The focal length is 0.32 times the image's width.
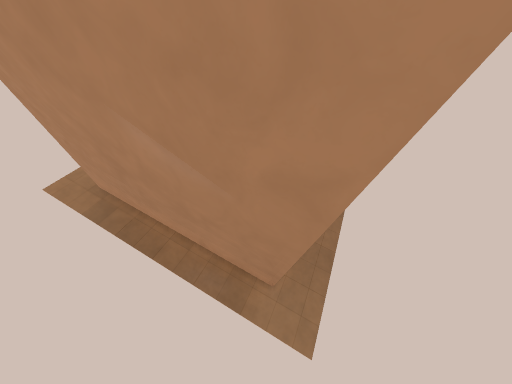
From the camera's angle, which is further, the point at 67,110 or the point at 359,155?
the point at 67,110

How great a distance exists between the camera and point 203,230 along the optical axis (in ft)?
6.616

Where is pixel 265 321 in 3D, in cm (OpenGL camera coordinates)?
(11.0, -149.3, -208.9)

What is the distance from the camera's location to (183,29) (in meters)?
0.610

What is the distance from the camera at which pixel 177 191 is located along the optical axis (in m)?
1.590

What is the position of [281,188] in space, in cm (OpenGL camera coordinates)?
(13.2, 1.8, -93.9)

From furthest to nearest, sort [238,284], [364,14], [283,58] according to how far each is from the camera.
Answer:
[238,284]
[283,58]
[364,14]

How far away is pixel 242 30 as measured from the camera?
534 mm

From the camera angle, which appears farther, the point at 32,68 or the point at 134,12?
the point at 32,68

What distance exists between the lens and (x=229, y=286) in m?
2.267

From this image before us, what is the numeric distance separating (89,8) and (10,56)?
123.4 centimetres

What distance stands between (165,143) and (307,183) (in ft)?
2.976

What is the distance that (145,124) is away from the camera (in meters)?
1.100

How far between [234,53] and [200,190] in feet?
3.169

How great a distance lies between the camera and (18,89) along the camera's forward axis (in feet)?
5.363

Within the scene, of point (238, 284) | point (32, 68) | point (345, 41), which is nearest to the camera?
point (345, 41)

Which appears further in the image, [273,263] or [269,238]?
[273,263]

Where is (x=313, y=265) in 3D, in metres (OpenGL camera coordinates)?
(0.805, -1.029, -2.536)

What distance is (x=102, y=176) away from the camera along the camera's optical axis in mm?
2386

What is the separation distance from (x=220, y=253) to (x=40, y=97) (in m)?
2.259

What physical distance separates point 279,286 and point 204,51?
2.452 m

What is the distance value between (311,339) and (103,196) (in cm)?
350.4

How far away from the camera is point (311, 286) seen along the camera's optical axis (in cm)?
236.8
